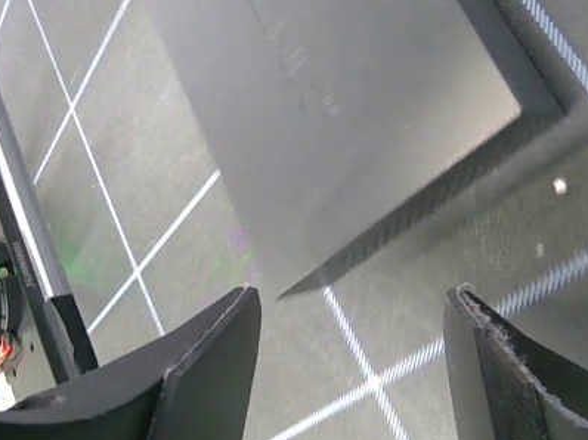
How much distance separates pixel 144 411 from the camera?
0.074m

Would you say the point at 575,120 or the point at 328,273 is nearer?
the point at 575,120

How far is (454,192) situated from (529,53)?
1.63 inches

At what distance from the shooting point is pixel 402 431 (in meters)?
0.182

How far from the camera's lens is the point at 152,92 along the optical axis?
0.888ft

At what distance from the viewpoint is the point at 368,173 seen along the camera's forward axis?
0.155 meters

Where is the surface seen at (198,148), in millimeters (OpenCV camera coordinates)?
(-39, -30, 249)

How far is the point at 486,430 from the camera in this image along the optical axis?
103 mm

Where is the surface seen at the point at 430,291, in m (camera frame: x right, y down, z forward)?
(0.041, 0.021, 0.170)

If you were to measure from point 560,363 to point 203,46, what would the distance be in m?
0.157

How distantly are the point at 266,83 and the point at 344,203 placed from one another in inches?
1.88

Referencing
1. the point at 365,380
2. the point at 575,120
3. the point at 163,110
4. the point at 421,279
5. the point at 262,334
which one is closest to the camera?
the point at 575,120

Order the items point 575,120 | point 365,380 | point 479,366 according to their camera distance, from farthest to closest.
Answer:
1. point 365,380
2. point 575,120
3. point 479,366

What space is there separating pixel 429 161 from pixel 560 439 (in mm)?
85

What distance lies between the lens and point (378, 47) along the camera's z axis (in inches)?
5.86

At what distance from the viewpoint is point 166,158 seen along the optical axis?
26.8cm

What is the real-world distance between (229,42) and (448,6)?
8.2cm

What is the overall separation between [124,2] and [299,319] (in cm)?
17.4

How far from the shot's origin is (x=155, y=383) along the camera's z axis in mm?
85

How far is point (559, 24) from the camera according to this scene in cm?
13.6

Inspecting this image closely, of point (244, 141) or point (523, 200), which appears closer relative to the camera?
point (523, 200)

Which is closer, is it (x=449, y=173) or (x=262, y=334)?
(x=449, y=173)

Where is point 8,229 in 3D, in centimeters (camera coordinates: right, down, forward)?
(-17.9, 0.6, 38.5)
